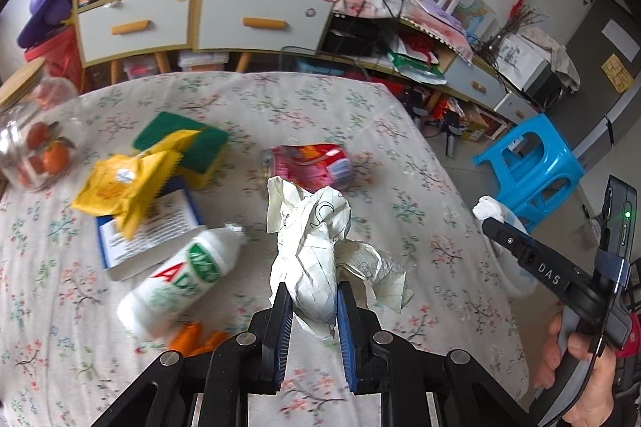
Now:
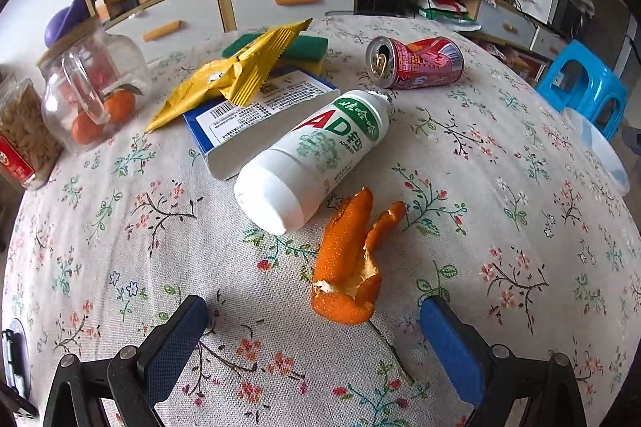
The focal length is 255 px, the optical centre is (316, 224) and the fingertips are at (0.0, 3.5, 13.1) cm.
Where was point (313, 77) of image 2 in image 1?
[190, 202]
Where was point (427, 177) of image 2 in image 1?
[259, 305]
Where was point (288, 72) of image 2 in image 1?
[173, 189]
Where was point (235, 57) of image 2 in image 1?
[138, 159]
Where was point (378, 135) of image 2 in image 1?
[220, 275]
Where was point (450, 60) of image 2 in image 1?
[336, 180]
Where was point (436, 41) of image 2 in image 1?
[334, 151]
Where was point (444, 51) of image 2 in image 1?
[335, 168]
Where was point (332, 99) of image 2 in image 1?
[192, 239]
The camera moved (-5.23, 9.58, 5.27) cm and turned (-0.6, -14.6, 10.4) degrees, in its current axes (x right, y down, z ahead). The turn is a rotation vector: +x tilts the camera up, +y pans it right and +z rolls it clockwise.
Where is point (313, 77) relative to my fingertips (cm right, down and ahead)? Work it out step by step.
In image 1: (190, 202)
Lens distortion: too large to triangulate
Estimated depth ≈ 15.3 cm
Right of the camera ≈ -0.2 cm
Down from the camera ≈ -10.0 cm
Offset = (right, down, depth) − fingertips = (-0.2, -10.0, 15.3) − (0.0, 3.5, 13.1) = (-0.2, -13.5, 2.2) cm
Between the fingers? no
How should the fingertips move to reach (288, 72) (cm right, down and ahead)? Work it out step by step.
In image 1: (173, 189)
Lens distortion: too large to triangulate
Estimated depth ≈ 15.9 cm
Right of the camera ≈ -2.0 cm
Down from the camera ≈ -10.9 cm
Offset = (right, down, depth) − fingertips = (-2.0, -10.9, 15.9) − (0.0, 3.5, 13.1) = (-2.0, -14.4, 2.8) cm
Between the fingers? no
